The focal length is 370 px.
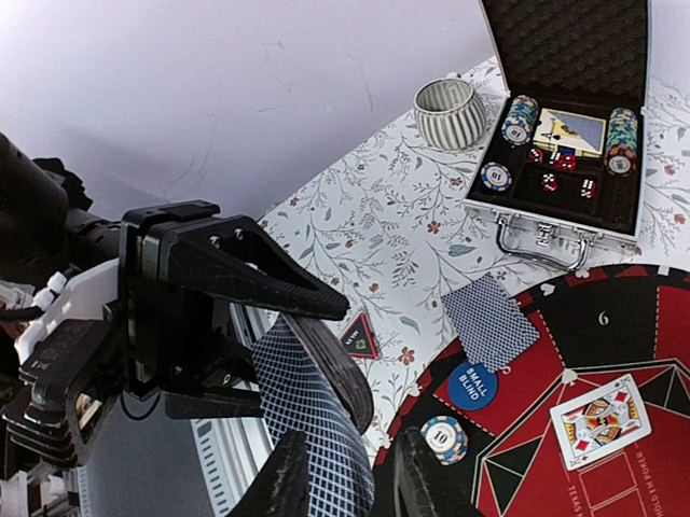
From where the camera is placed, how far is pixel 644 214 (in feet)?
1.038

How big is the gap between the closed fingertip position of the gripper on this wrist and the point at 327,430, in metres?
0.024

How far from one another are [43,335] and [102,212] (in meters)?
0.556

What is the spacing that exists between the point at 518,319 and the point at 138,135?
0.579 m

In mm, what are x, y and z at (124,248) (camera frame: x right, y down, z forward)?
(-97, -3, 140)

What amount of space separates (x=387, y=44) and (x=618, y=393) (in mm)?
607

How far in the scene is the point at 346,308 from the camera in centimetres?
15.4

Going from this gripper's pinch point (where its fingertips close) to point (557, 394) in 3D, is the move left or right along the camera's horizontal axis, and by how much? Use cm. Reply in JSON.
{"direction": "right", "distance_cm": 19.0}

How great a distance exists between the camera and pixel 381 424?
0.345 metres

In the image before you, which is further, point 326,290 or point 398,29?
point 398,29

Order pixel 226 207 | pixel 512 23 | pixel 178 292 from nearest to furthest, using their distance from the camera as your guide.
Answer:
pixel 178 292
pixel 512 23
pixel 226 207

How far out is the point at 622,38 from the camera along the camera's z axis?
0.280 m

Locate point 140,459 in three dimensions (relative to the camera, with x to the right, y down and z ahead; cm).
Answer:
(-32.4, 31.9, 45.3)

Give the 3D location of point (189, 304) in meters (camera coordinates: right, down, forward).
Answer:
(-0.078, 0.024, 0.169)

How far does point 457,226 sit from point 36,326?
41.6 centimetres

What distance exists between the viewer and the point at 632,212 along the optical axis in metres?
0.302

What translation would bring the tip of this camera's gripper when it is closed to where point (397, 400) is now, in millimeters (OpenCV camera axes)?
(50, 94, 258)

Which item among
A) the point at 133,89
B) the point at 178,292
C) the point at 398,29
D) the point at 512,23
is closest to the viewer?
the point at 178,292

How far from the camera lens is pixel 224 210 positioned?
2.119 feet

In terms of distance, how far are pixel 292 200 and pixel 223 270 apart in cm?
47.4

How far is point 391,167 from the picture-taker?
0.533m

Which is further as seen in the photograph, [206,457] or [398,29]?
[398,29]

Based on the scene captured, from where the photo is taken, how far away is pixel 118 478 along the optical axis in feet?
1.483

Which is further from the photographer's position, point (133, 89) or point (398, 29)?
point (398, 29)

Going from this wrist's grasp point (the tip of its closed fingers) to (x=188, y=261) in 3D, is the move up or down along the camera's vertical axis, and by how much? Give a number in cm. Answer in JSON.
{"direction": "up", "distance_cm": 5.0}

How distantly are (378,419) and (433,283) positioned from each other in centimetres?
16.0

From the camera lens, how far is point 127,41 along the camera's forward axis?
0.398 meters
